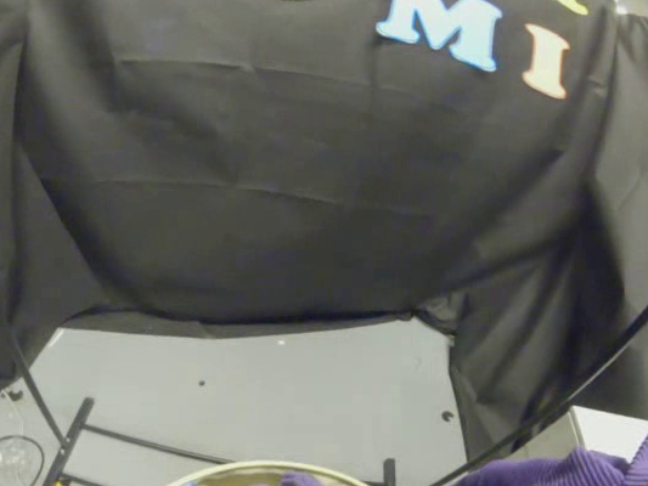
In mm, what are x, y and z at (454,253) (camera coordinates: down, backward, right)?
(23, -1322, 461)

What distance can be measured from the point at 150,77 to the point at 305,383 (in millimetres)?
1015

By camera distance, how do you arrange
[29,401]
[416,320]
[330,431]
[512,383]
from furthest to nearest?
[416,320]
[512,383]
[330,431]
[29,401]

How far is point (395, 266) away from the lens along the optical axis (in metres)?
1.276

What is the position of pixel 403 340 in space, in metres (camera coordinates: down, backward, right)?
(0.396, -1.384, 0.305)

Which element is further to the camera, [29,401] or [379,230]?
[379,230]

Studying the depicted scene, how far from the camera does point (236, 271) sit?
3.586ft

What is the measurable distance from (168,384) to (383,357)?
28.46 inches

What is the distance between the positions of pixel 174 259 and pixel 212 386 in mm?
413

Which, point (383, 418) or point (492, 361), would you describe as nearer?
point (383, 418)

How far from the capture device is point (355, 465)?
2.707 feet

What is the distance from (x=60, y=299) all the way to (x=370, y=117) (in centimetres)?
101.8

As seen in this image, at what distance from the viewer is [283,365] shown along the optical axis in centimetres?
107.3

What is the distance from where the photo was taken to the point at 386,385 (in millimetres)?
1137

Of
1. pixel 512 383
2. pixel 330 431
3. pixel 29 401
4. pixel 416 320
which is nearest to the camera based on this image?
pixel 29 401

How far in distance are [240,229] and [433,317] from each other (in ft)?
3.028

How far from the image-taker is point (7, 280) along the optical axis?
71.2 centimetres

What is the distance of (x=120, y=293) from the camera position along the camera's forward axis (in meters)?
1.015

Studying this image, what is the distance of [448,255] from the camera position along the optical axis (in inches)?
51.89

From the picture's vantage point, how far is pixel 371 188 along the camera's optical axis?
108.7cm

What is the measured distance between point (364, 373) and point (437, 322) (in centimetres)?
51.2

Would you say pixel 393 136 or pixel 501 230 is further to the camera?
pixel 501 230

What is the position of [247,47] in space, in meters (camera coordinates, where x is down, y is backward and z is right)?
(-0.551, -0.825, -0.147)
